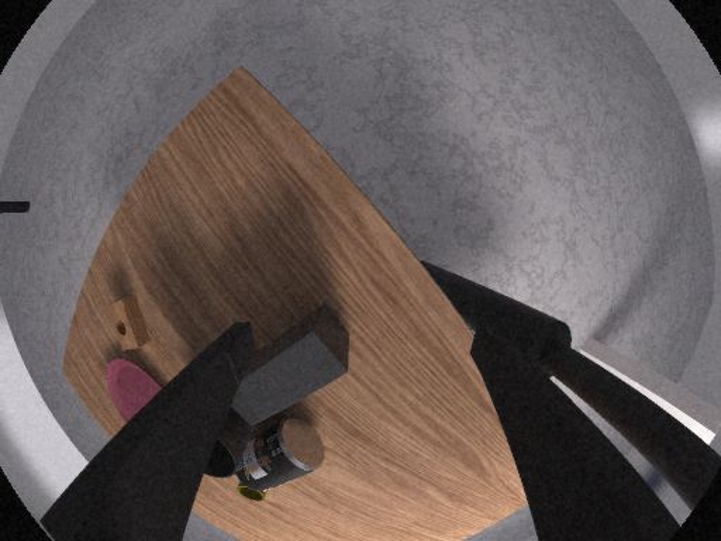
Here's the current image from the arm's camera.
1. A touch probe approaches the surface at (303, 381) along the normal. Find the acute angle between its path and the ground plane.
roughly 90°
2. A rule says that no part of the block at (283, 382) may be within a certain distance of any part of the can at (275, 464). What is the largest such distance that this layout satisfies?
roughly 1.4 inches
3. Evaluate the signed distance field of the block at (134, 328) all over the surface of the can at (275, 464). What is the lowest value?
roughly 7.3 inches
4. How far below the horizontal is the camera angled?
roughly 82°
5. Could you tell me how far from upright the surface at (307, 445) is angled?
roughly 0°
